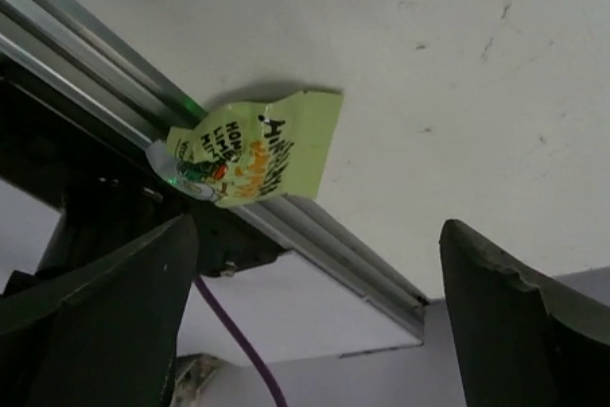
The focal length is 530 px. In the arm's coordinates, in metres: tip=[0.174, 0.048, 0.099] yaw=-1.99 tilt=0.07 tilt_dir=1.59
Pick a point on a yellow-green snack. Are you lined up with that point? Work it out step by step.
Yellow-green snack: at (251, 152)
Where the gripper would land: (339, 20)
Gap right in the picture ≈ -0.039 m
Gap up in the picture ≈ -0.059 m
Picture right, in the arm's axes = (cos(yaw), sin(yaw)) = (cos(-1.99), sin(-1.99)) = (-0.407, -0.913)
Picture up, in the arm's axes = (-sin(yaw), cos(yaw)) = (0.913, -0.407)
Move = gap right · picture right + gap up · picture up = -0.039 · (-0.407, -0.913) + (-0.059) · (0.913, -0.407) = (-0.038, 0.060) m
Target = tip + move = (0.174, 0.048) + (-0.038, 0.060) = (0.136, 0.108) m
Length of the move = √((-0.038)² + 0.060²) = 0.071 m
Lined up (within 0.02 m)? 0.071 ≥ 0.02, so no
